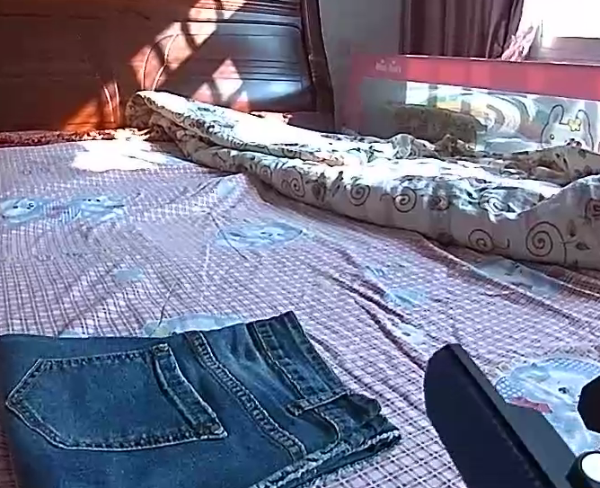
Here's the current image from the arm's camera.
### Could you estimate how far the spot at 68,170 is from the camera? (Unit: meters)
The spot at 68,170 sits about 1.225 meters away.

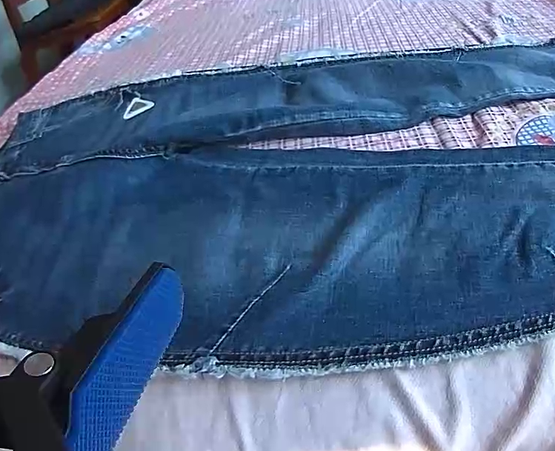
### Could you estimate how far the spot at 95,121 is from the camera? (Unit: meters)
The spot at 95,121 sits about 0.523 meters away.

